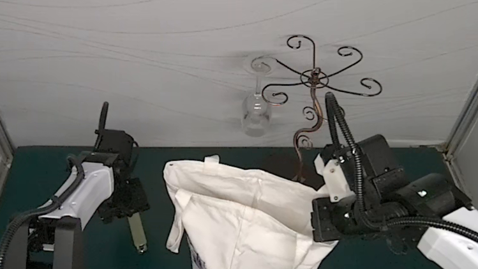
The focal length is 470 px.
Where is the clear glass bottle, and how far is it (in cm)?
(256, 120), 102.7 cm
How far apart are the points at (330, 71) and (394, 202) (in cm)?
46.8
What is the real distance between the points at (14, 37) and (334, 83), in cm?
68.7
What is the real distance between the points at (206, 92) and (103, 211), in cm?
39.1
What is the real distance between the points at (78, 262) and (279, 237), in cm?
31.9
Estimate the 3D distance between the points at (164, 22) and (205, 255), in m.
0.519
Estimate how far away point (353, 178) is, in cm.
61.3
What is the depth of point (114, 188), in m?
0.789
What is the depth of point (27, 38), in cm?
101.5
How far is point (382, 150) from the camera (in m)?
0.600
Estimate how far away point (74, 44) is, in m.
1.027
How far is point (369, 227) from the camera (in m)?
0.623
